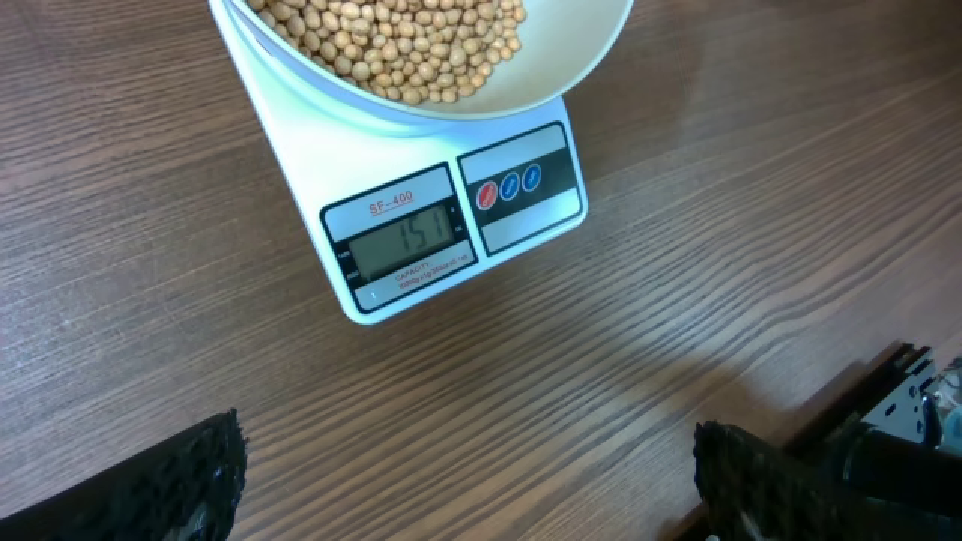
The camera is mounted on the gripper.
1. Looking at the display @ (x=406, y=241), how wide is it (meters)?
That'd be about 0.021 m.
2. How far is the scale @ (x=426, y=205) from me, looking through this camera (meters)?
The camera is 0.243 m from the scale @ (x=426, y=205).
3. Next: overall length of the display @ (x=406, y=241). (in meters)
around 0.050 m
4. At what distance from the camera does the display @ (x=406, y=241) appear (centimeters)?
The display @ (x=406, y=241) sits about 24.3 cm away.
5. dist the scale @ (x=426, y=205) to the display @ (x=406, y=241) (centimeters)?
That's roughly 2.0 cm.
